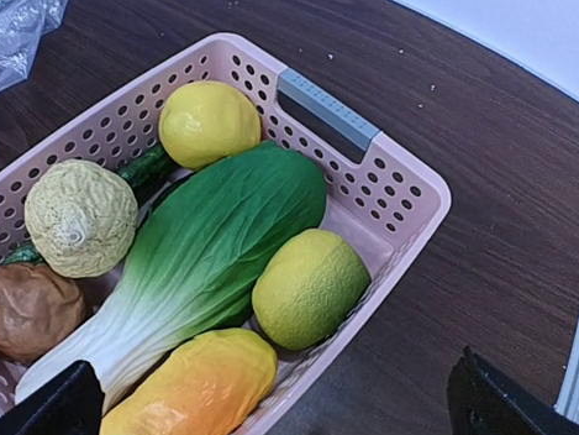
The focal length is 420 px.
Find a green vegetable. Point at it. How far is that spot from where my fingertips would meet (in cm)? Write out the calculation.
Where the fingertips would meet: pixel (275, 388), depth ≈ 9.2 cm
Green vegetable: pixel (198, 256), depth ≈ 22.9 cm
Forward = object depth − fingertip depth = 22.9 − 9.2 = 13.7 cm
Right of the fingertips ≈ -4.1 cm
Down from the fingertips ≈ -0.3 cm
Total distance = √(forward² + right² + down²) = √(13.7² + (-4.1)² + (-0.3)²) = 14.3 cm
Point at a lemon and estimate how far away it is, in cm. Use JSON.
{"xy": [314, 281], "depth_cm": 21.6}
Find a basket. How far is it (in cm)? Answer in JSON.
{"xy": [388, 206], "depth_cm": 28.1}
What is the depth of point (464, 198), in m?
0.338
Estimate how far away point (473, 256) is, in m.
0.306
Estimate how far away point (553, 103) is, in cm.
42.2
